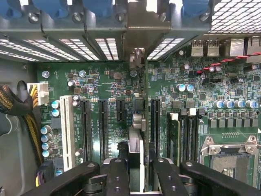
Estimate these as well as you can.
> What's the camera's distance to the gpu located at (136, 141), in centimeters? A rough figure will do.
Estimated at 13 cm.
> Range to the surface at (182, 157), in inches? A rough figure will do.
Approximately 8 in.
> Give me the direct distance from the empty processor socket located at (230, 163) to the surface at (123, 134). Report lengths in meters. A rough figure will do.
My estimate is 0.14 m.
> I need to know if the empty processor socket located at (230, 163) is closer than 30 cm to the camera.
Yes.
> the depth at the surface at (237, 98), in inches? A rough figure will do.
8 in from the camera.
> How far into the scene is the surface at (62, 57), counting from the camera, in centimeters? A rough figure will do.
It's about 15 cm away.
